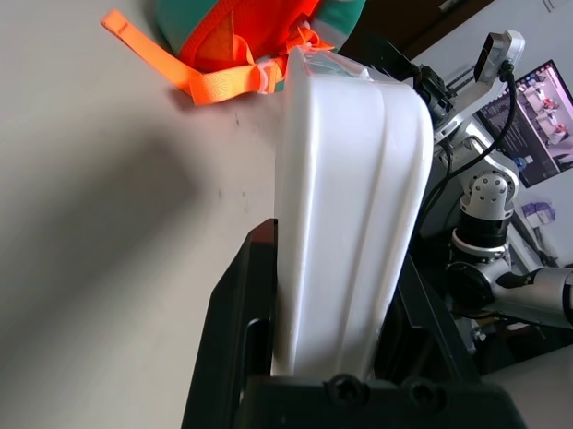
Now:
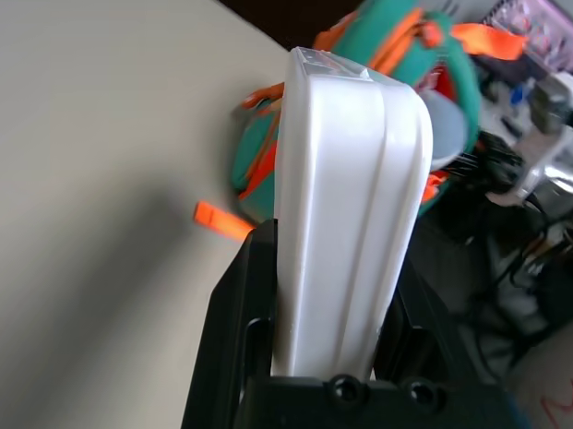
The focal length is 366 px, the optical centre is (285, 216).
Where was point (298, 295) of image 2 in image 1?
moved
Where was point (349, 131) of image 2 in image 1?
moved
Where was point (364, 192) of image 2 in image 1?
moved
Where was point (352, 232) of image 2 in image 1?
moved
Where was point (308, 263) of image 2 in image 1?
moved
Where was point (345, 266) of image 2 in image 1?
moved
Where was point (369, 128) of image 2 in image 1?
moved
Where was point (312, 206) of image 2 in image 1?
moved
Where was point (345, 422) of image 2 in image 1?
on the gripper
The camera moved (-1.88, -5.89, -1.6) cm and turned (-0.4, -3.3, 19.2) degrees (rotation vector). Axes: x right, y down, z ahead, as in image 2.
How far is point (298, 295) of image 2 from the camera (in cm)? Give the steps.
Same point in image 1: it moved, so can't triangulate
Estimated depth ≈ 8.2 cm
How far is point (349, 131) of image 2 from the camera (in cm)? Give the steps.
Same point in image 1: it moved, so can't triangulate
Estimated depth ≈ 6.9 cm
